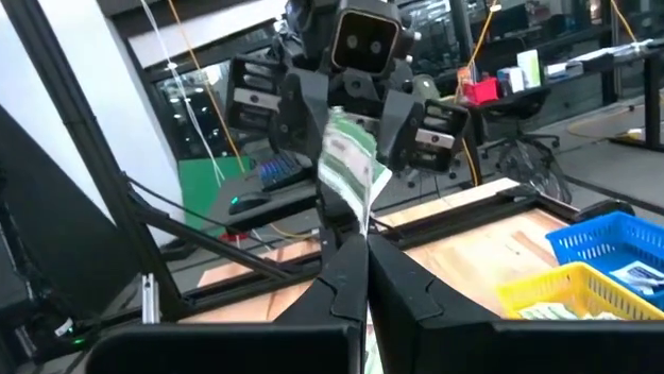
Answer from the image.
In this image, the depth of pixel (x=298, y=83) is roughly 0.24 m.
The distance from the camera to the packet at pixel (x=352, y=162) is 0.13 m.
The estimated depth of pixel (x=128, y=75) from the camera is 3.15 m.
